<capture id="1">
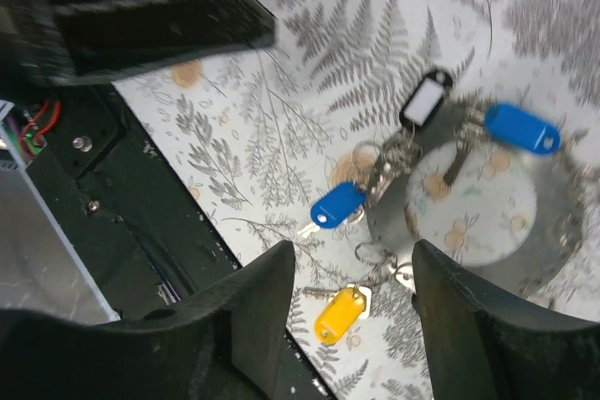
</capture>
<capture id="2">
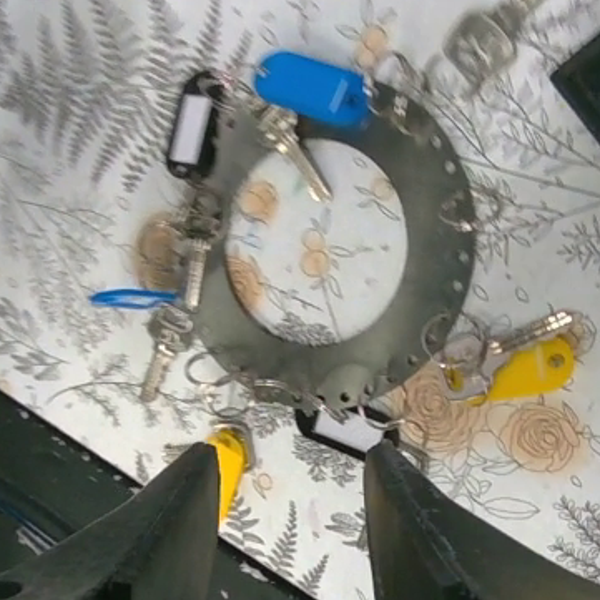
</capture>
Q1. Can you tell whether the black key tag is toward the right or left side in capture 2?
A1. left

